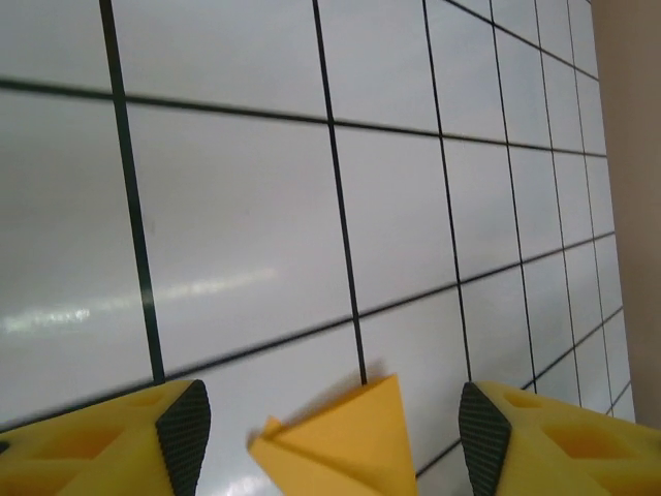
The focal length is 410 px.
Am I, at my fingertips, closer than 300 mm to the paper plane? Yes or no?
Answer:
Yes
